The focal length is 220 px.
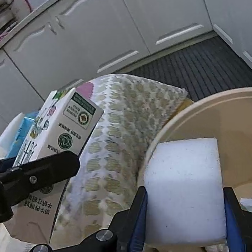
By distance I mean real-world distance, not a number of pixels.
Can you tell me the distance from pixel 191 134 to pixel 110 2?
3.957 feet

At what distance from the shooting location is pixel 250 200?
30.9cm

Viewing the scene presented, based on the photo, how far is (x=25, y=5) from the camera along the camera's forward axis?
5.433 feet

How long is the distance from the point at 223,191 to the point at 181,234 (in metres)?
0.031

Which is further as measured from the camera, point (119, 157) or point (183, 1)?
point (183, 1)

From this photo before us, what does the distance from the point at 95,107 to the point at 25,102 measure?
1.518m

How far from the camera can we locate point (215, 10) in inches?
41.34

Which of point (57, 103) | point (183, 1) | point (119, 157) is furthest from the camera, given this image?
point (183, 1)

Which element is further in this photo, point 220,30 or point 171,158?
point 220,30

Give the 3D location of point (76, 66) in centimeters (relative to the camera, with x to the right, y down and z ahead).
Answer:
(-37.2, -42.3, 152.7)

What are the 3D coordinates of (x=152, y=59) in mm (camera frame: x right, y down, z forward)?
(173, -468, 1490)

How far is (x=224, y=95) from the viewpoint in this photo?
0.303 meters

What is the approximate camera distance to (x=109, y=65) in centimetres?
152.2

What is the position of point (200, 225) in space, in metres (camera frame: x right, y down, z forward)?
(0.034, 0.048, 0.092)

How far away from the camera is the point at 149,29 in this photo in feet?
4.401

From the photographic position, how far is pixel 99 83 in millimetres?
385

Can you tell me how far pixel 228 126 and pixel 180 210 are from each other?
10.61 inches

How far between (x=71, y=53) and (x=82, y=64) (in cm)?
12.5

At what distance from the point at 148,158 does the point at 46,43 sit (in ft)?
4.592

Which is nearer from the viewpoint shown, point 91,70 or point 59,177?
point 59,177

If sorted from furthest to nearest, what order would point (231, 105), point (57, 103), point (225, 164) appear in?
point (225, 164) > point (231, 105) > point (57, 103)

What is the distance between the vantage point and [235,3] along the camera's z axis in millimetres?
699

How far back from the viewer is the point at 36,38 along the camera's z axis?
53.75 inches
